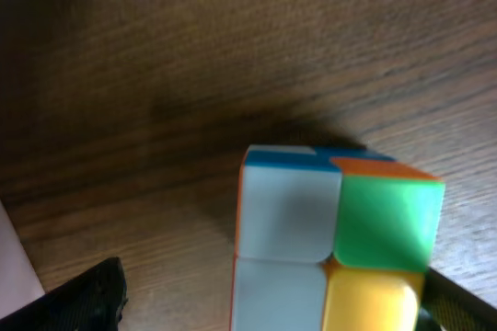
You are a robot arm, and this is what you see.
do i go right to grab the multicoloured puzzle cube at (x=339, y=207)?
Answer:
yes
